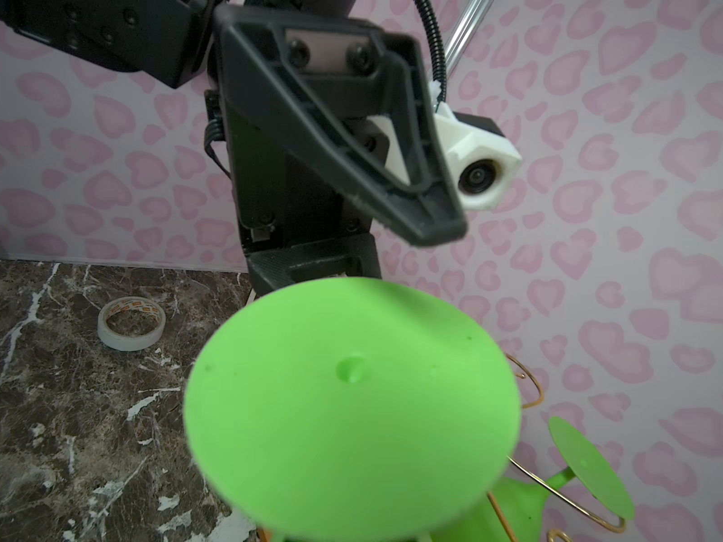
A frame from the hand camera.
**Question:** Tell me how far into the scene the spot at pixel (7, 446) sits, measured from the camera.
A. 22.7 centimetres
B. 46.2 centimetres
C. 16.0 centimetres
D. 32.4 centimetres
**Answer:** D. 32.4 centimetres

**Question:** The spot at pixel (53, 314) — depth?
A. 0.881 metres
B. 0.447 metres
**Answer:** B. 0.447 metres

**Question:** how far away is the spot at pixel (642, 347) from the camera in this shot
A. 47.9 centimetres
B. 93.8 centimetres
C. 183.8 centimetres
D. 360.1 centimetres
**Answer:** A. 47.9 centimetres

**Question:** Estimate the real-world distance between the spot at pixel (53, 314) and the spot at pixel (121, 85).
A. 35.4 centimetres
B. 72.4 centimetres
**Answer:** A. 35.4 centimetres

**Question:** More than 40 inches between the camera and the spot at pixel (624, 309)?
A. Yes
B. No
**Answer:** B. No

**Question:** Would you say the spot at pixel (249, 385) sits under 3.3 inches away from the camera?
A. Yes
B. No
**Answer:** A. Yes

